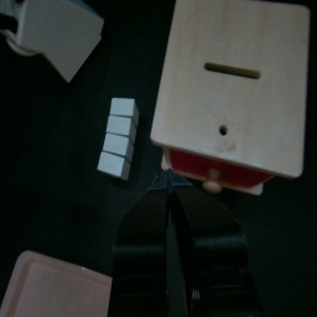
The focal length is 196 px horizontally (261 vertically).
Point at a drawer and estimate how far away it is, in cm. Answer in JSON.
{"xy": [234, 87], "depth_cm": 20.6}
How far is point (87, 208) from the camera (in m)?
0.31
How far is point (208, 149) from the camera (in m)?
0.20
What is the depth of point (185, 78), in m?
0.22
